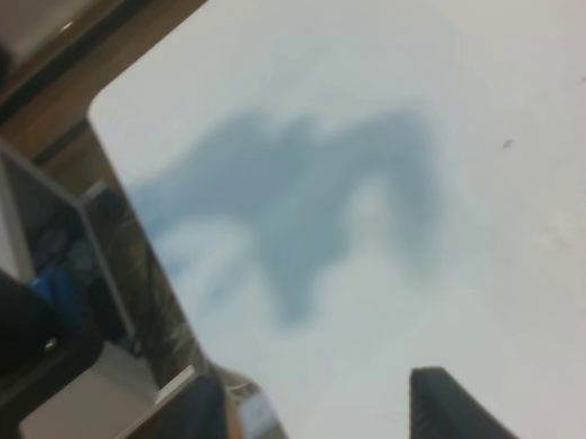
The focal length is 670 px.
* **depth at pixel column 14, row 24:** 225 centimeters
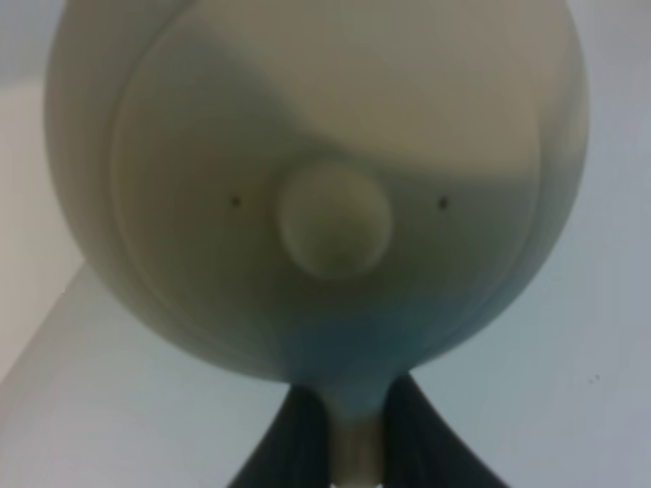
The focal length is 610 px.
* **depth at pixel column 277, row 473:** 8 centimeters
